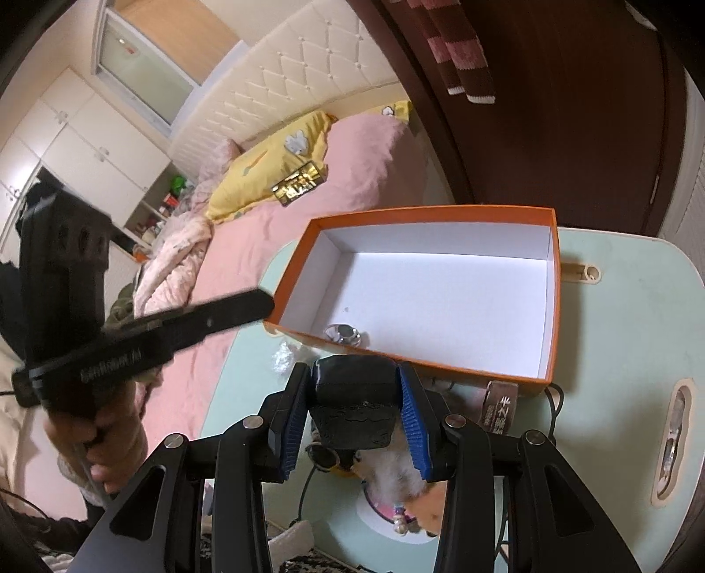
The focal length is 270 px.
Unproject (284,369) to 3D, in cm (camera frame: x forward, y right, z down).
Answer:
(30.9, -7.8, 8.1)

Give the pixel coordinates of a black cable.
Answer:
(556,403)

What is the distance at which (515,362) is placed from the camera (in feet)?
0.591

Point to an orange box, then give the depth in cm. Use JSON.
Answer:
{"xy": [432, 215], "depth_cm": 23.2}

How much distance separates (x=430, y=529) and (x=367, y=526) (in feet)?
0.199

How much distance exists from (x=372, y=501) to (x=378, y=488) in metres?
0.040

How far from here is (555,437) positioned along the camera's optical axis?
13.6 cm

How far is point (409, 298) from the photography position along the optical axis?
0.861ft

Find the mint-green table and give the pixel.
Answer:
(617,331)

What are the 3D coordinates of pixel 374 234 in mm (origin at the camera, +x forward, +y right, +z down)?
(288, 26, -71)

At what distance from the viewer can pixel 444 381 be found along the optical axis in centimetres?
19.8

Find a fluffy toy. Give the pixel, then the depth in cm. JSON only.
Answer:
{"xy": [397, 476], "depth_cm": 15.5}

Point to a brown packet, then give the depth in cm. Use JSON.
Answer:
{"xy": [500, 406], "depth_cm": 13.3}

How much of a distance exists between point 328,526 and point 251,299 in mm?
217

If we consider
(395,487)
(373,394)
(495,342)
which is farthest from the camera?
(495,342)

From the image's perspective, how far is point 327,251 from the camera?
322 mm

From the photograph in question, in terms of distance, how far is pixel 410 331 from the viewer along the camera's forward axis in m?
0.245

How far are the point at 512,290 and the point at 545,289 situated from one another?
0.031 m

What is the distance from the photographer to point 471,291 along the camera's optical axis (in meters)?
0.228

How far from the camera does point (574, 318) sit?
166 millimetres

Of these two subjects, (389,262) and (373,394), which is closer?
(373,394)

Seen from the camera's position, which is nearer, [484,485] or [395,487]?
[484,485]
